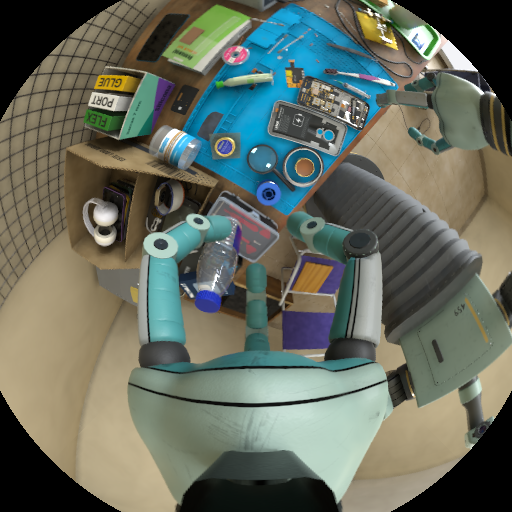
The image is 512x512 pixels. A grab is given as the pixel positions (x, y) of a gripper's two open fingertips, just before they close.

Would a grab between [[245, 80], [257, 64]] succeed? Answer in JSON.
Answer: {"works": false, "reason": "finger_hits_object"}

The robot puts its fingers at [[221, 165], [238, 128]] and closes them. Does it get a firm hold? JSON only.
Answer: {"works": true}

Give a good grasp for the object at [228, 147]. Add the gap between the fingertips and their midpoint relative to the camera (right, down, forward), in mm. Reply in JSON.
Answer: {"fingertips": [[250, 90], [261, 71]], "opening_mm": 50, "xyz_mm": [0, -322, 205]}

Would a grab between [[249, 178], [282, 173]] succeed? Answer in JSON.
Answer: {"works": false, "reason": "slips"}

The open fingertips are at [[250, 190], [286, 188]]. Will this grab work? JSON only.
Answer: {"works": true}

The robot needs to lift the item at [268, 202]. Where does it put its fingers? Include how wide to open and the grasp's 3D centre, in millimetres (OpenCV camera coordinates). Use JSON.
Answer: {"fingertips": [[252, 193], [284, 189]], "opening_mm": 68, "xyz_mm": [27, -137, 351]}

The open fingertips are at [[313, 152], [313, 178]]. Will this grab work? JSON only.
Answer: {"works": false, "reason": "blocked"}

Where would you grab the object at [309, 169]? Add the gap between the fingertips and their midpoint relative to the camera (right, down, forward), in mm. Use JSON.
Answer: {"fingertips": [[294, 177], [312, 155]], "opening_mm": 60, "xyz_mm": [97, -183, 316]}

